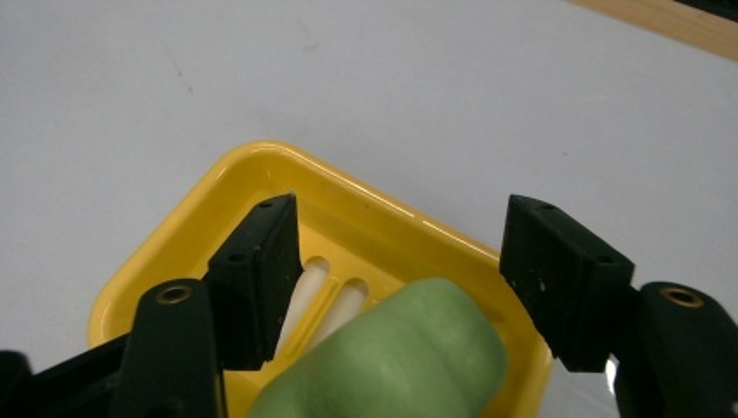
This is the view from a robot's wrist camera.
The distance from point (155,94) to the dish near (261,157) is 9.9 centimeters.
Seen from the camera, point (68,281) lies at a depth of 15.2 centimeters.
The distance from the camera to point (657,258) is 16.5 centimeters.
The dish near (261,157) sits 14.2 centimeters from the camera.
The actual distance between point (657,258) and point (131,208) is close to 23.4 centimeters.
